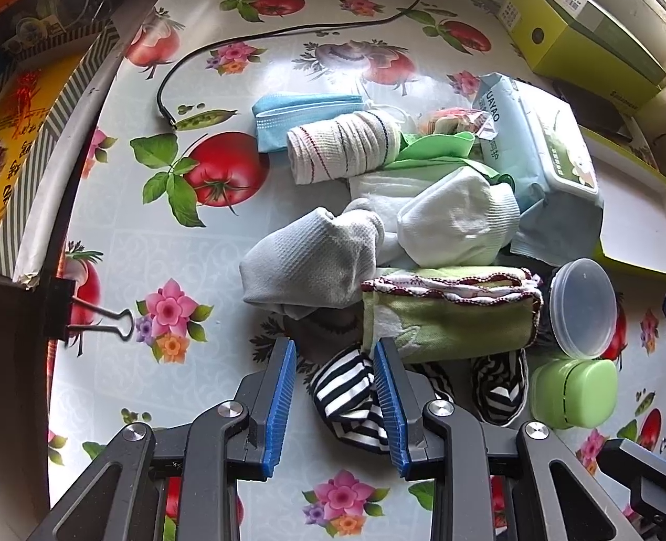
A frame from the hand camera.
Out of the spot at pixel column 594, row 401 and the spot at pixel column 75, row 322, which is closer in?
the spot at pixel column 594, row 401
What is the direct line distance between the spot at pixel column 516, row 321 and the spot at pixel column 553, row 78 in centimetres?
roughly 38.2 cm
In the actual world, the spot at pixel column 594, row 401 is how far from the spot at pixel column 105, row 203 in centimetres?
roughly 39.6 cm
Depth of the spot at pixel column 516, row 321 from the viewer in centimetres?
roughly 17.6 cm
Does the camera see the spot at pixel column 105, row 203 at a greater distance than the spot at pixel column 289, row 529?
yes
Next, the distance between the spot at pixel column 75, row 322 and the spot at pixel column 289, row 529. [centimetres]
roughly 22.2 cm
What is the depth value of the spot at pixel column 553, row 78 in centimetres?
roughly 31.2 cm
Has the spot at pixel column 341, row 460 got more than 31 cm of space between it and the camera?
no
